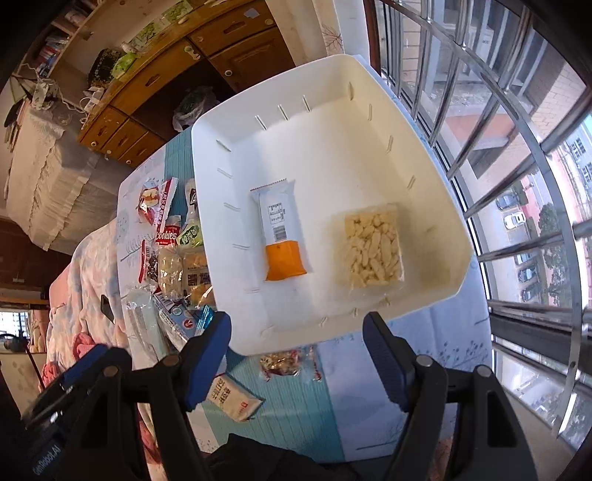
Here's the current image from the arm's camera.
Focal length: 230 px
**The white bin near (333, 122) to the spot at pixel (430, 82), how far? (in m) Format: JSON**
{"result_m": 0.996}

**Give the depth of the spot at pixel (406, 372) relative to the camera. (in m) Format: JSON**
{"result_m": 0.069}

**Range to the orange-and-white packet near (279, 231)? (in m) Format: JSON**
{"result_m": 0.278}

